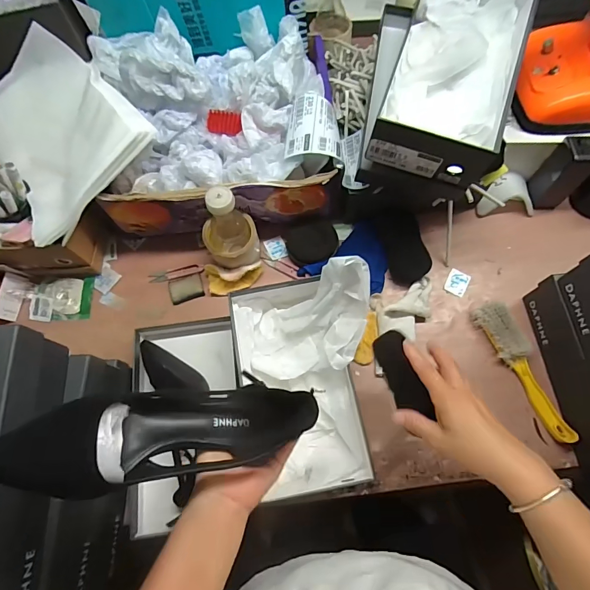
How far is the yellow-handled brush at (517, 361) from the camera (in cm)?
60.0
